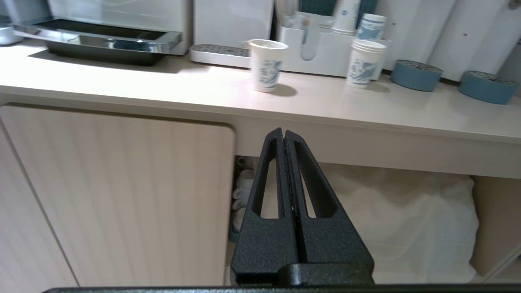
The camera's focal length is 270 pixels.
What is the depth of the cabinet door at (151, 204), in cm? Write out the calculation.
Actual span ~ 40.3 cm
Endpoints: (37, 195), (227, 210)
Apparent span = sqrt((227 - 37)**2 + (210 - 195)**2) = 191 px
Distance = focal length * actual span / apparent span = 270 * 40.3 / 191 = 57.0 cm
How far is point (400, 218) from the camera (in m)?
0.780
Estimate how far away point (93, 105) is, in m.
0.463
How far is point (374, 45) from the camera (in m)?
0.628
